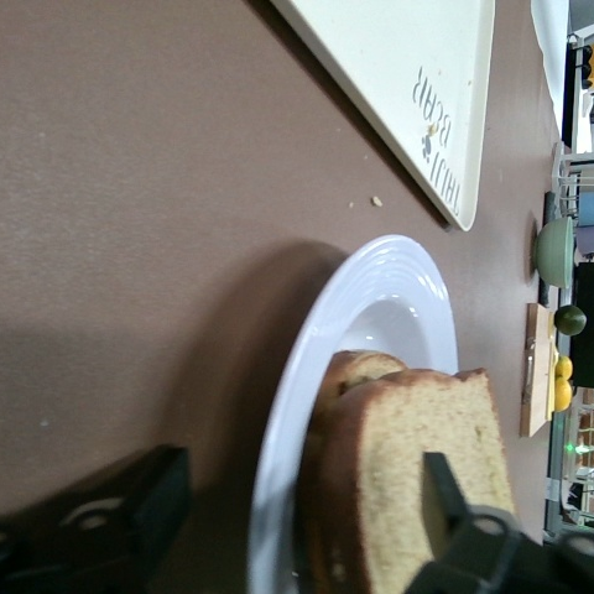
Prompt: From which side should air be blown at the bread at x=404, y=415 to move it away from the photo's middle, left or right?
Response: Left

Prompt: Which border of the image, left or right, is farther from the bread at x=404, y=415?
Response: Left

